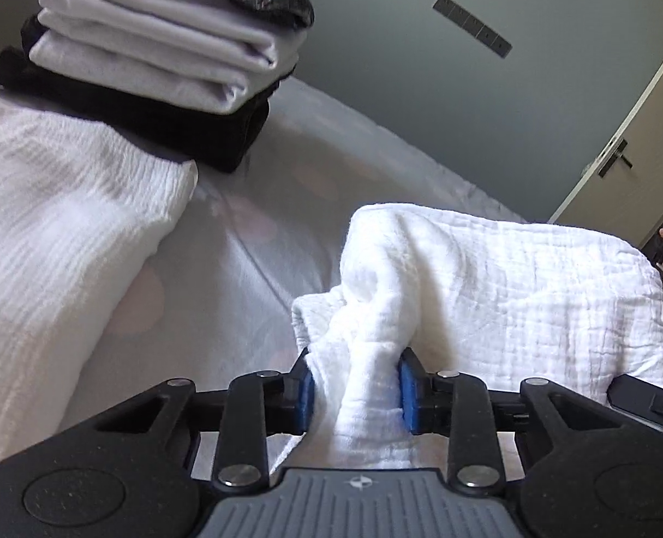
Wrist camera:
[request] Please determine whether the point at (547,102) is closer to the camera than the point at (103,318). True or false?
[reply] false
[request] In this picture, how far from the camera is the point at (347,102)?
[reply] 179.0 centimetres
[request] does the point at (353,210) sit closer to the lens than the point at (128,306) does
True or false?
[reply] false
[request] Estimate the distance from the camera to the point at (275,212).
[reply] 42.7 centimetres
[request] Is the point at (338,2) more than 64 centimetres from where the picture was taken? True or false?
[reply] true
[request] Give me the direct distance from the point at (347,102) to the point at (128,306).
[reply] 175.5 centimetres
